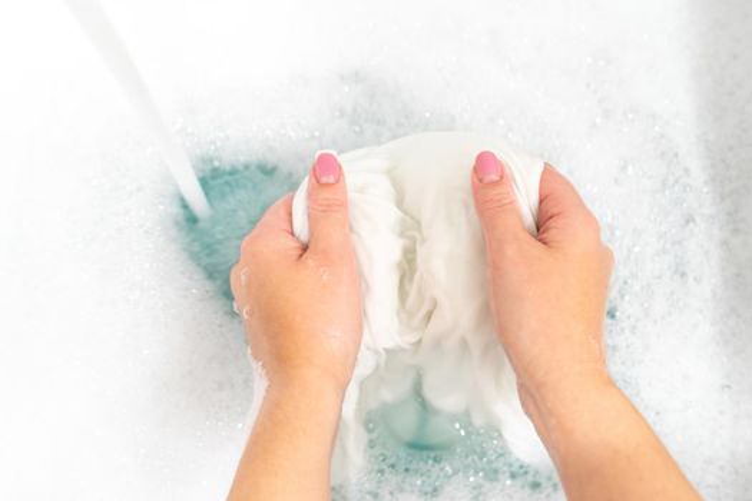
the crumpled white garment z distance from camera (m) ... 0.771
